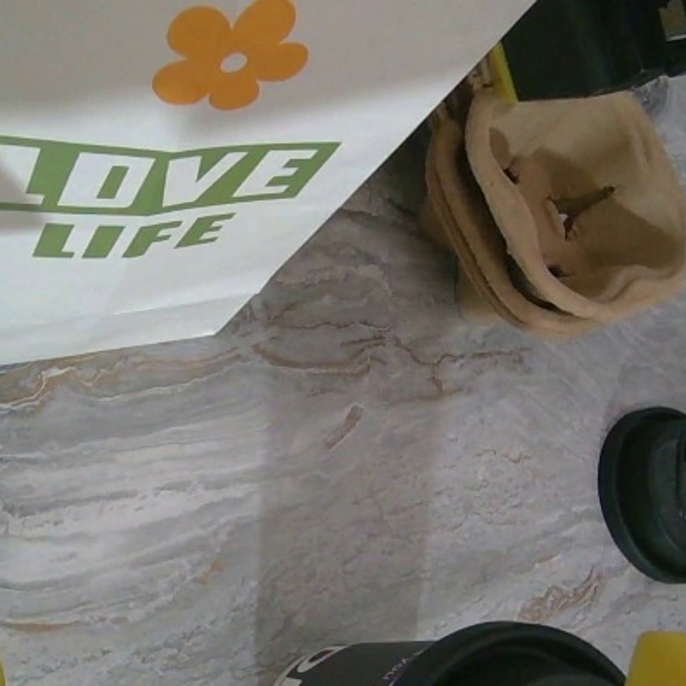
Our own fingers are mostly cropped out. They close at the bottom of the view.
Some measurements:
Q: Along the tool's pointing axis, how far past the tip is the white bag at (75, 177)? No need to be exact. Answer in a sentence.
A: The approach-axis offset between the TCP and the white bag at (75, 177) is 6 cm.
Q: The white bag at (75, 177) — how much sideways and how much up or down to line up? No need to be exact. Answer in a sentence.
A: To center the white bag at (75, 177) on the tool axis, the gripper moves 5 cm left and 6 cm up.
